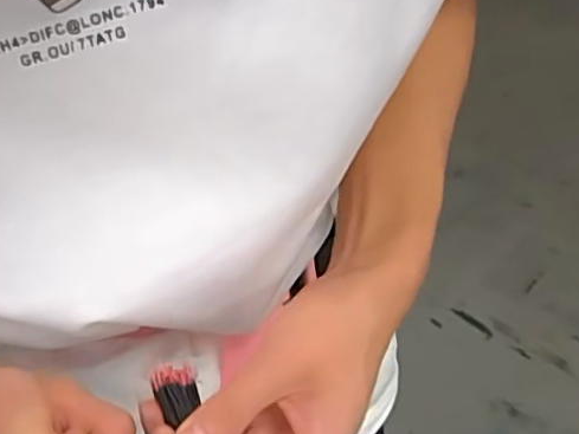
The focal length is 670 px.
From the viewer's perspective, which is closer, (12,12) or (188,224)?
(12,12)

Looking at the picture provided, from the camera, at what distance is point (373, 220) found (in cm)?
35.2

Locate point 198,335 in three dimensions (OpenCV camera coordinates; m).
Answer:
(-0.056, 0.072, 0.401)

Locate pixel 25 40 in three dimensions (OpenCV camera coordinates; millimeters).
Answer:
(-108, -72, 271)

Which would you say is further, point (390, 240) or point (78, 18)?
point (390, 240)

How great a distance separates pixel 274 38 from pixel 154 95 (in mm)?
55

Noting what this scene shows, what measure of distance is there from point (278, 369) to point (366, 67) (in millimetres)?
134

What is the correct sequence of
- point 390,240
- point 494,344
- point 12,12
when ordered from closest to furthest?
point 12,12 < point 390,240 < point 494,344

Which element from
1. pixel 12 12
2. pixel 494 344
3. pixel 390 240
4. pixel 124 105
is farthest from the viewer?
pixel 494 344

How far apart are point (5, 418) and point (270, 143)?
0.15m

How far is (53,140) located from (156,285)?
78 millimetres

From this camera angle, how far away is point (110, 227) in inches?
11.51

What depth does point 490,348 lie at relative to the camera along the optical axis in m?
1.94

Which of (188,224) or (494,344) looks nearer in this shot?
(188,224)

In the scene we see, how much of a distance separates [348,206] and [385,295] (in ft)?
0.22

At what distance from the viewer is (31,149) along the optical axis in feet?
0.93

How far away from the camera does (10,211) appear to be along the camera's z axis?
11.17 inches

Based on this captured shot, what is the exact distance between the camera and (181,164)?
291mm

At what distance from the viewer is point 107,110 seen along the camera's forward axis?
11.26 inches

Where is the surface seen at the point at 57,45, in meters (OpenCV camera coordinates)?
(-0.096, -0.070, 0.275)

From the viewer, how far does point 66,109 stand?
0.28m

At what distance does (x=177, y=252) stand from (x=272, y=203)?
0.157 ft

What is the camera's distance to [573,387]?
1.89 metres
